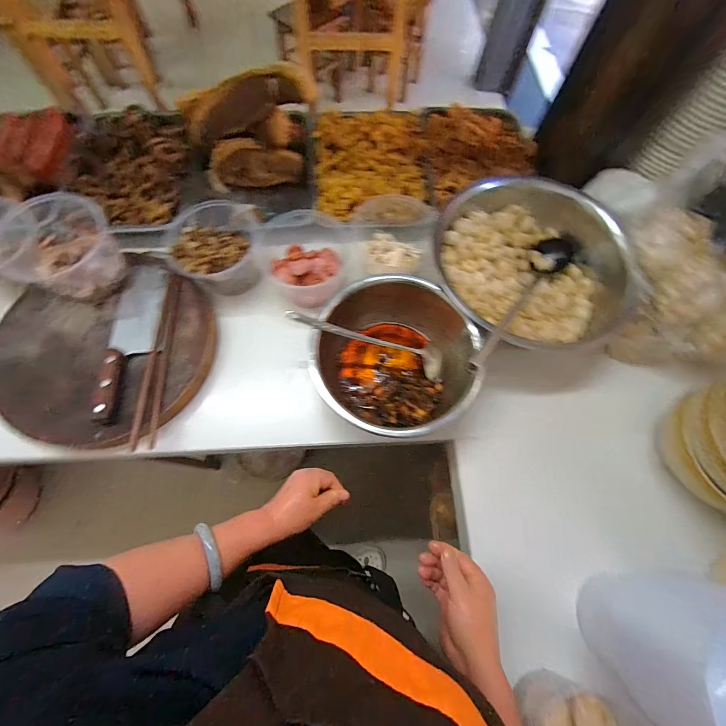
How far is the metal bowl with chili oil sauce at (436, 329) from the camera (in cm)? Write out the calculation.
Endpoints: (309, 371), (483, 371)
True size ~ 30.3 cm
Apparent size = 483 - 309 = 174 px
Focal length ~ 340 px
Depth = focal length * true size / apparent size = 340 * 30.3 / 174 = 59.2 cm
